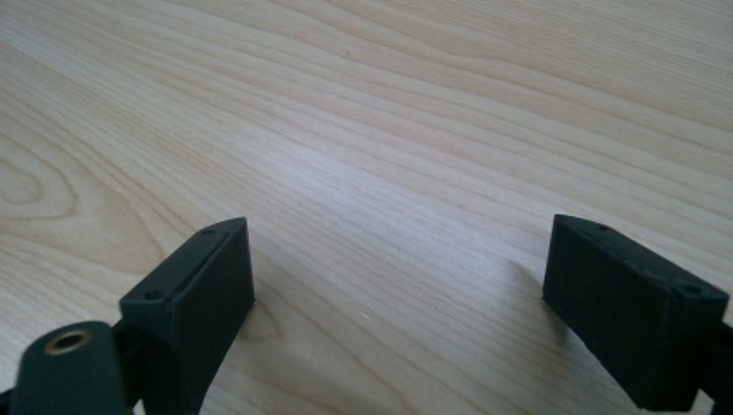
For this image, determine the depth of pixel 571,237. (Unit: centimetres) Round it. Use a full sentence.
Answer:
Looking through the camera, pixel 571,237 is about 8 cm away.
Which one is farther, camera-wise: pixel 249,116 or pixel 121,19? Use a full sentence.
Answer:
Between pixel 249,116 and pixel 121,19, the greater distance from the camera belongs to pixel 121,19.
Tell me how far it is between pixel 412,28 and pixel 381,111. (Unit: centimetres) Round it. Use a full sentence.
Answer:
The distance from pixel 412,28 to pixel 381,111 is 5 cm.
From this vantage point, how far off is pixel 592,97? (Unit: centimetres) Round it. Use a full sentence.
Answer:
Relative to the camera, pixel 592,97 sits at a depth of 14 cm.
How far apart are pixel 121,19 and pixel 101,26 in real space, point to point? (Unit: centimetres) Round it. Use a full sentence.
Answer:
The distance of pixel 121,19 from pixel 101,26 is about 1 cm.
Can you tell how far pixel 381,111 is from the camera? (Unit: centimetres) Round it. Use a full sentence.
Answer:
Pixel 381,111 has a depth from the camera of 14 cm.
